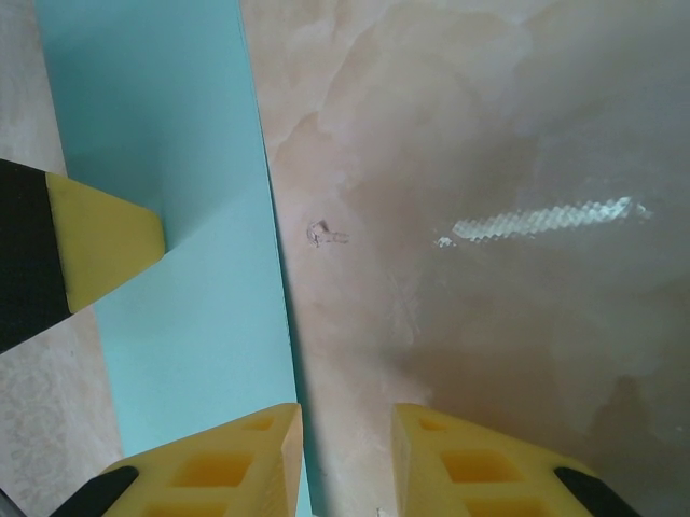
(1) For this image, determine the depth of the spot at pixel (480,339). No need to be exact. Reply in plain English.
Solution: 9 centimeters or so.
(2) From the camera's point of view, is the paper near (183,323) or the spot at pixel (510,218) farther away? Reply in plain English.
Solution: The paper near (183,323) sits farther back.
(3) how far between the paper near (183,323) and the spot at pixel (216,61)
No need to be exact. Reply in plain English.
Solution: Roughly 10 centimeters.
(4) Work out how far the spot at pixel (574,27) is from the camera's viewpoint. No need to be exact. Reply in plain English.
Solution: Looks like 7 centimeters.
(5) Now determine: the spot at pixel (644,271) or the spot at pixel (164,66), which is farther from the camera? Reply in plain English.
Solution: The more distant is the spot at pixel (164,66).
(6) What depth does the camera see the spot at pixel (216,61) at? No need to be exact. Reply in plain English.
Solution: I'd say 13 centimeters.
(7) Distance of the spot at pixel (421,43) from the lens? No need to be exact. Reply in plain English.
Solution: Its depth is about 9 centimeters.
